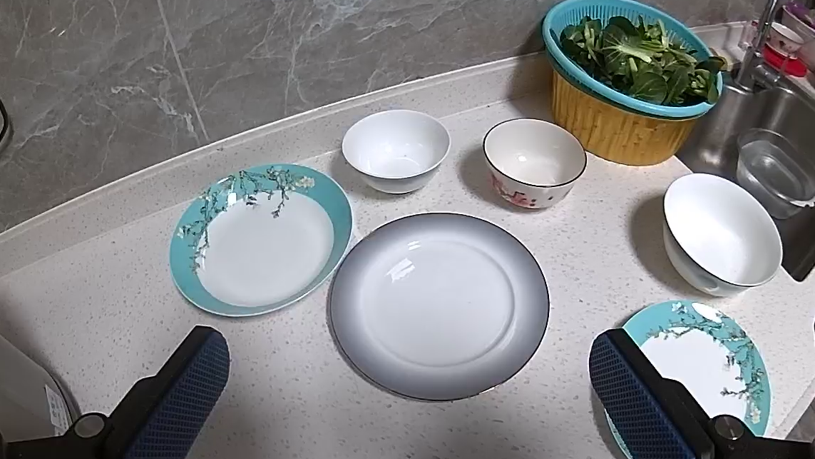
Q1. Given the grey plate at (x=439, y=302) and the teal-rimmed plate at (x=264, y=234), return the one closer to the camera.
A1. The grey plate.

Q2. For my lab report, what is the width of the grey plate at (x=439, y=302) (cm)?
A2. 21.7 centimeters.

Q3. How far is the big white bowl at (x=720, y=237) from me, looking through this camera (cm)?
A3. 47.3 centimeters.

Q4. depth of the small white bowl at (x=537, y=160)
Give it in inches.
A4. 21.9 inches.

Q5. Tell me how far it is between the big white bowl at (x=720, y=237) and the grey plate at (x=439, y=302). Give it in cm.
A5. 38.2 centimeters.

